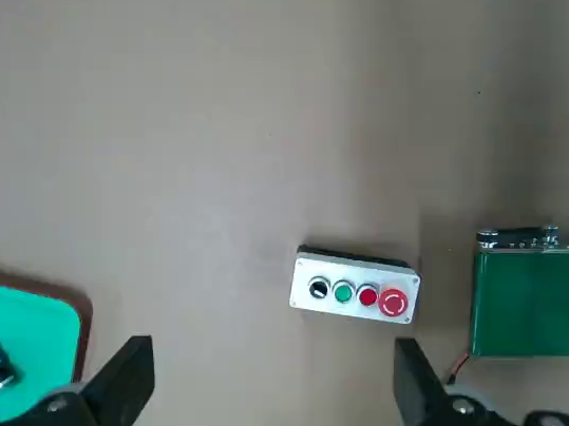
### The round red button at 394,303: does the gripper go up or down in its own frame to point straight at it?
Shift down.

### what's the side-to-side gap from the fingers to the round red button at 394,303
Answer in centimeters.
Should be 12.8 centimeters to the right.

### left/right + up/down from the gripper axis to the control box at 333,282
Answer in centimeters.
Move 4.8 centimeters to the right and 9.5 centimeters down.

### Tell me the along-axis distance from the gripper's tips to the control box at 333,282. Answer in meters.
It's 0.390 meters.

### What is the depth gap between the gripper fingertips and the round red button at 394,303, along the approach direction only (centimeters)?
The round red button at 394,303: 37.1 centimeters.

